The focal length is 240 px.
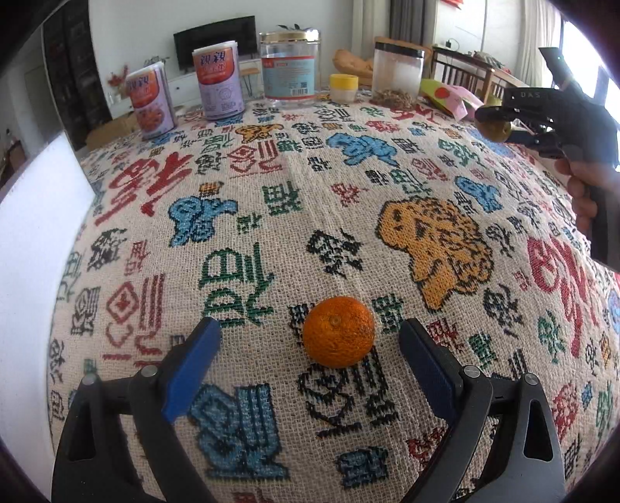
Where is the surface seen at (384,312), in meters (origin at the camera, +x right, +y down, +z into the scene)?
(0.041, 0.029, 0.119)

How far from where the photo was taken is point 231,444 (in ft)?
0.259

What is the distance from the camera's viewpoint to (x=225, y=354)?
0.106m

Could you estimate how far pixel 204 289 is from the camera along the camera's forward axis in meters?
0.129

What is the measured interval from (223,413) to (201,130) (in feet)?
1.066

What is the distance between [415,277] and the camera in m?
0.130

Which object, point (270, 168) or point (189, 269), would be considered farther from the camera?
point (270, 168)

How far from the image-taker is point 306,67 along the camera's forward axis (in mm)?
255

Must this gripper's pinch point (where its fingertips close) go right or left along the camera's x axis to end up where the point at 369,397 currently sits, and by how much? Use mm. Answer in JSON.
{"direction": "right", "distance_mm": 29}

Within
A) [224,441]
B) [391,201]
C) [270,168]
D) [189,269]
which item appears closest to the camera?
[224,441]

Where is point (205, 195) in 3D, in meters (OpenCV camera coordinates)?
(-0.085, -0.051, 0.182)

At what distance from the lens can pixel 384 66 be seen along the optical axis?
0.920 feet

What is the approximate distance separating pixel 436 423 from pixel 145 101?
1.478 feet

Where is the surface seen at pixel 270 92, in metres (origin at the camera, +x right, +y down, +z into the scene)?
(-0.054, -0.241, 0.288)

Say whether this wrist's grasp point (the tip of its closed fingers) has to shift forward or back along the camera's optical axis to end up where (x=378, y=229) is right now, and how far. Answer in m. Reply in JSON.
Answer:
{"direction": "forward", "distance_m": 0.024}

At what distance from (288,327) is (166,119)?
0.358 m

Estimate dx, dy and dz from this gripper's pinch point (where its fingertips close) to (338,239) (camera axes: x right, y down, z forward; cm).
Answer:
(2.0, -4.5, 2.0)

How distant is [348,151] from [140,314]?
0.732ft

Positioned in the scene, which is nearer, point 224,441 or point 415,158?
point 224,441

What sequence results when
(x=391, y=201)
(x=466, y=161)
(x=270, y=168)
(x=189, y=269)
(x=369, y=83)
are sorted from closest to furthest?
1. (x=189, y=269)
2. (x=391, y=201)
3. (x=270, y=168)
4. (x=466, y=161)
5. (x=369, y=83)

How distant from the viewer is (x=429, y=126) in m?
0.283

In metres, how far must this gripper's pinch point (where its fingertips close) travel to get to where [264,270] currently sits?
0.036

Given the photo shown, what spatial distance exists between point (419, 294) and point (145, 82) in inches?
15.95

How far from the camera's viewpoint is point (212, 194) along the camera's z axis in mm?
181

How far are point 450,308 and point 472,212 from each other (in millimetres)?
105

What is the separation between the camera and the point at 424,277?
0.426ft
